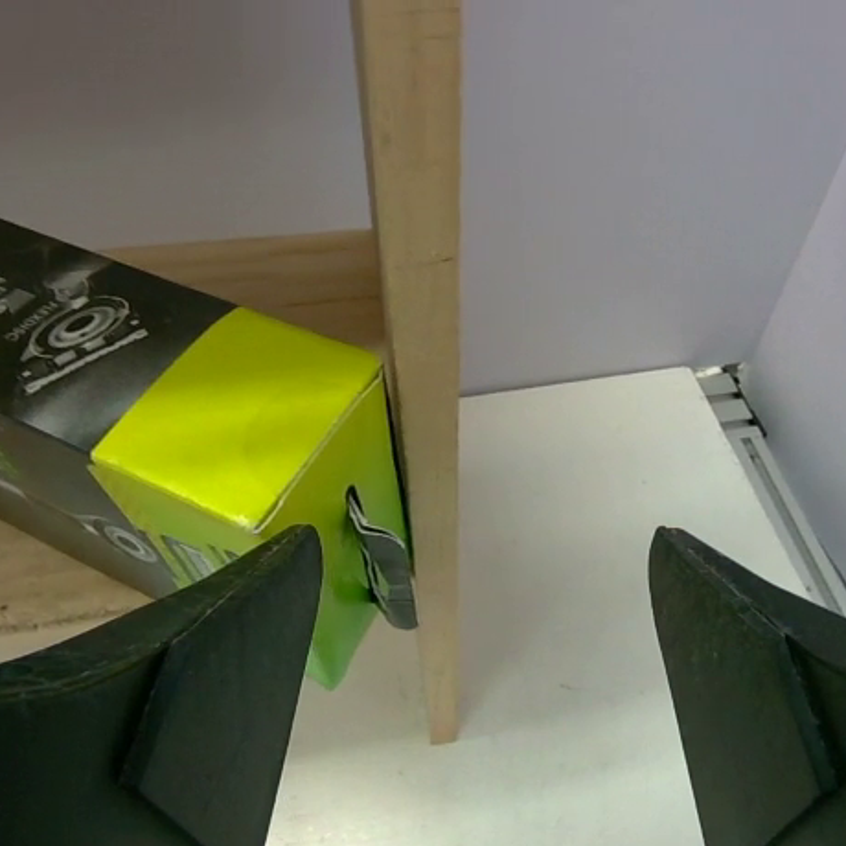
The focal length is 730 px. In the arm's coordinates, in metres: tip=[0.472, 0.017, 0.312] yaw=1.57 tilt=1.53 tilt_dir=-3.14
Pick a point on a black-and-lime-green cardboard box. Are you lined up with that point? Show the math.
Black-and-lime-green cardboard box: at (144, 422)
Spot straight below the gripper: (471, 822)
Gap right in the picture ~ -0.074 m
Gap up in the picture ~ 0.025 m
Picture right, in the arm's axes = (cos(yaw), sin(yaw)) = (cos(1.57), sin(1.57)) = (0.001, 1.000)
Picture up, in the arm's axes = (-sin(yaw), cos(yaw)) = (-1.000, 0.001)
Move = gap right * picture right + gap up * picture up = -0.074 * (0.001, 1.000) + 0.025 * (-1.000, 0.001) = (-0.025, -0.074) m
Goal = tip + move = (0.472, 0.017) + (-0.025, -0.074) = (0.447, -0.057) m
Length of the move = sqrt((-0.025)**2 + (-0.074)**2) = 0.078 m
Lined up (within 0.02 m)? 0.078 >= 0.02, so no
